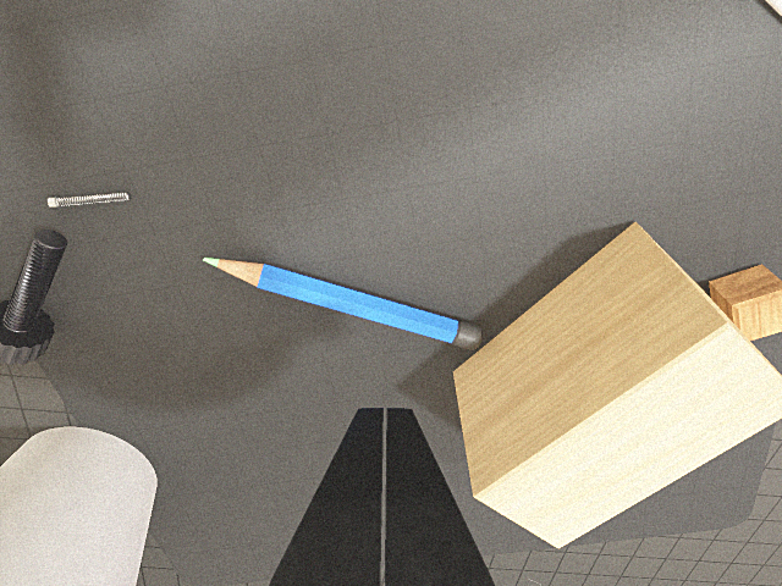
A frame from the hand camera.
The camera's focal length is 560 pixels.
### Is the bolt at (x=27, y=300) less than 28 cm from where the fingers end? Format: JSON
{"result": true}

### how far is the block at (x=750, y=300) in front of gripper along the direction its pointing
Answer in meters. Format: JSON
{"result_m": 0.05}

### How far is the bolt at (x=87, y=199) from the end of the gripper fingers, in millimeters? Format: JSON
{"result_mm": 126}

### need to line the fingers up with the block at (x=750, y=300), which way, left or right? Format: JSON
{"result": "right"}

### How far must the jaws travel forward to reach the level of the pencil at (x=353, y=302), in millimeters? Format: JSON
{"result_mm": 62}

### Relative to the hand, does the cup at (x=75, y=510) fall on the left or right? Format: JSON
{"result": "left"}

